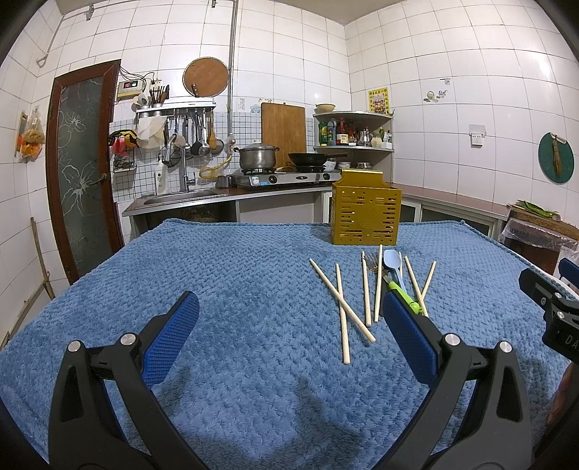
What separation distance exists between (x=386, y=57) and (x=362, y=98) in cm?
55.4

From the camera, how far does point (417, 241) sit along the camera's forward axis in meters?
0.500

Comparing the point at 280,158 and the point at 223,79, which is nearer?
the point at 223,79

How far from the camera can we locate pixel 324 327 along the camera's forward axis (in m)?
0.241

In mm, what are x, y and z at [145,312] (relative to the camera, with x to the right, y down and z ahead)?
(-195, 111, 242)

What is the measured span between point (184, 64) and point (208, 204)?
118.1cm

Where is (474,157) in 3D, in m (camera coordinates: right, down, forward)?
(1.390, -0.551, 1.175)

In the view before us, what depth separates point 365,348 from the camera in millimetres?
201

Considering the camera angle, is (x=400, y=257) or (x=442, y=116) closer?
(x=400, y=257)

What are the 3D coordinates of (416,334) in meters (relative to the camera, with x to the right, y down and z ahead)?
(0.048, 0.039, 0.068)

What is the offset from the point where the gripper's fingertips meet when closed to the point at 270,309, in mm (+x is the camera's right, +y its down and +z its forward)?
(-24, 66, 143)

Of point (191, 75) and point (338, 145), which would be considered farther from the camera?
point (338, 145)

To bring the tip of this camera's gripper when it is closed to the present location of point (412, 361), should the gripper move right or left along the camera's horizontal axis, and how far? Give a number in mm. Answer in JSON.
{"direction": "right", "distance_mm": 49}

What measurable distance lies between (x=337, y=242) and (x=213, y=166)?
4.526 feet

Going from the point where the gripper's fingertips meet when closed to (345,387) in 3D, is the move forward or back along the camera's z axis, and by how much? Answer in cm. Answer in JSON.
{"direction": "forward", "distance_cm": 2.7}

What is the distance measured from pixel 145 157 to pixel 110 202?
0.422 meters

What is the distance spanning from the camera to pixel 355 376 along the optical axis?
0.169 meters

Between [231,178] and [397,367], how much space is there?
1.545 metres

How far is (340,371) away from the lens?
0.177m

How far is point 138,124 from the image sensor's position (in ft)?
3.561

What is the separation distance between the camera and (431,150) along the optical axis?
4.924ft

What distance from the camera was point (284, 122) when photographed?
5.819 feet

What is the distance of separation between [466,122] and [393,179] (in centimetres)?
90.0

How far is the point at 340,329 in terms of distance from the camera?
23.5cm

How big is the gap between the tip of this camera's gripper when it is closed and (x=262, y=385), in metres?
0.110

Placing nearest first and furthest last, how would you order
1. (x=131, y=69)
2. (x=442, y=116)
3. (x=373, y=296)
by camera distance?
(x=373, y=296), (x=131, y=69), (x=442, y=116)

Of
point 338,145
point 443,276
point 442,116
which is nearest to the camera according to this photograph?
point 443,276
